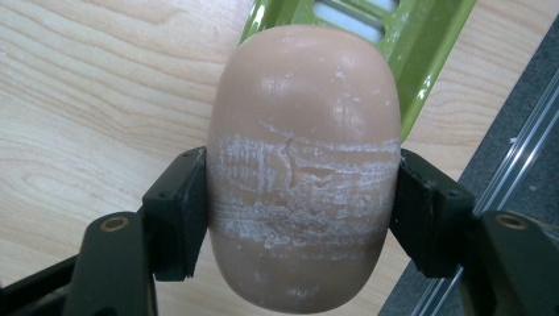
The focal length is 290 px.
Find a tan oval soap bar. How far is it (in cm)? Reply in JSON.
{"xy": [303, 141], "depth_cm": 7.0}
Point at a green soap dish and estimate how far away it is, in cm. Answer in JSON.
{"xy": [411, 28], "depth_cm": 15.7}
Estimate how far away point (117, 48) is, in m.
0.157
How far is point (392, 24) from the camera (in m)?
0.157
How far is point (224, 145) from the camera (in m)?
0.076
